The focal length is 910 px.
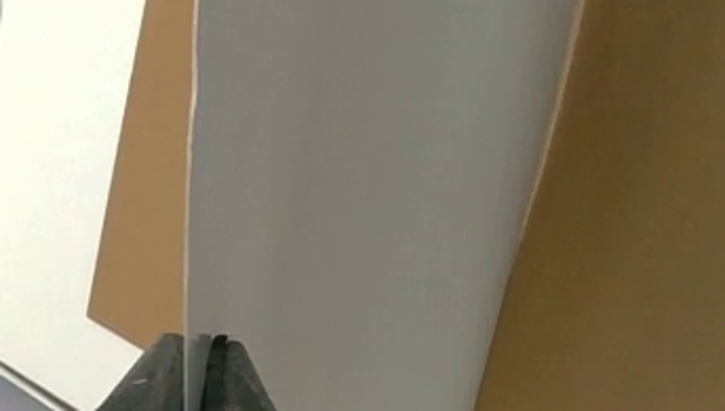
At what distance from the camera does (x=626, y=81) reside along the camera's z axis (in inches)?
17.49

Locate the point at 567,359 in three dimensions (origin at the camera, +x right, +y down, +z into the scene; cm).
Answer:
(10.0, 7.7, 46.8)

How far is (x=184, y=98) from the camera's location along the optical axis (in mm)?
581

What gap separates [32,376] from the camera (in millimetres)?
686

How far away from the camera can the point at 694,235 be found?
43.4cm

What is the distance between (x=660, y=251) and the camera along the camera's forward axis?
442 mm

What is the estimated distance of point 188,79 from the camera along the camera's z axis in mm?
579

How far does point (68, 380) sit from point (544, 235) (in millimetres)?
386

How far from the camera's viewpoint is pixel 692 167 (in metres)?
0.43

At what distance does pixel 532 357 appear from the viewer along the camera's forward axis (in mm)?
477

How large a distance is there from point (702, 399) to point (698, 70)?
0.488 ft

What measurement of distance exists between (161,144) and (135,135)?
2.4cm

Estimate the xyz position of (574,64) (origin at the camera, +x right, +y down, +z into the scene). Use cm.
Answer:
(9.9, -6.7, 45.6)

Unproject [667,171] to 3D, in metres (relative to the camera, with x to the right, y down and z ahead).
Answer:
(0.136, -0.015, 0.439)

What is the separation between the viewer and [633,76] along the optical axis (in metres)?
0.44
